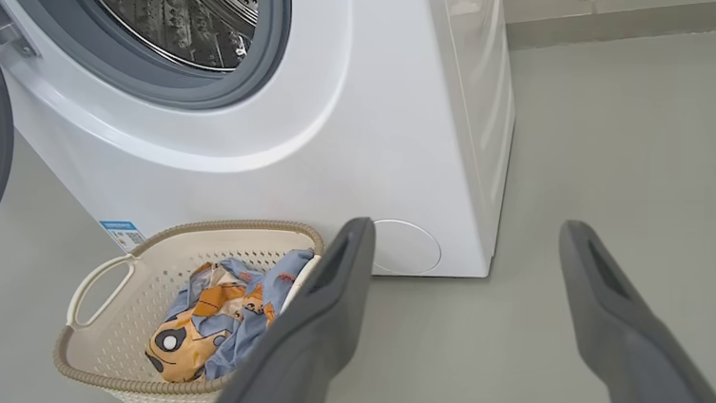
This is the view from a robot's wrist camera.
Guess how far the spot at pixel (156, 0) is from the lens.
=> Roughly 78.6 cm.
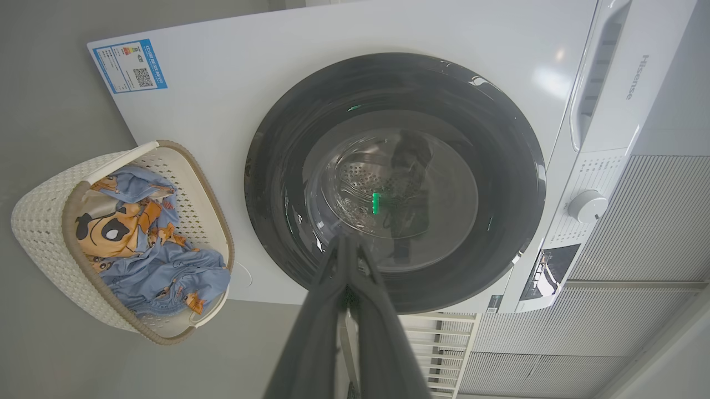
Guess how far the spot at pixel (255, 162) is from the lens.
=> Roughly 41.0 cm.
